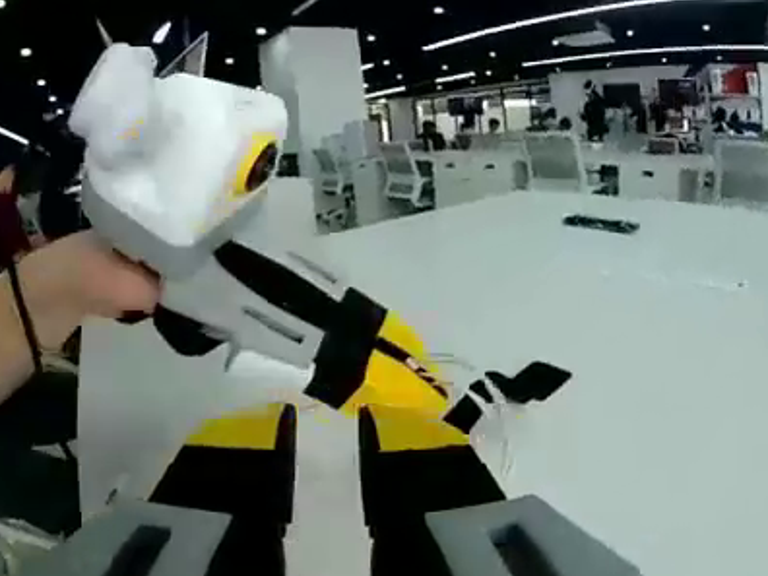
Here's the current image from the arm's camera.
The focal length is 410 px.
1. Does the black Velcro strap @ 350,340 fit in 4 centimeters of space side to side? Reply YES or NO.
YES.
